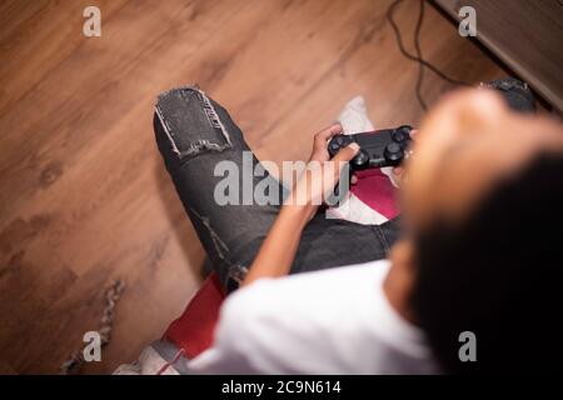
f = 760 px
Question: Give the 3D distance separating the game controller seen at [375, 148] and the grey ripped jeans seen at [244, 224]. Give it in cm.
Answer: Estimated: 27.3 centimetres.

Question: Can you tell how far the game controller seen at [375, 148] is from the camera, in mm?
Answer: I'd say 1337 millimetres.

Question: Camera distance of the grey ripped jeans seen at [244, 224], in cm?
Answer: The grey ripped jeans seen at [244, 224] sits about 126.4 centimetres away.

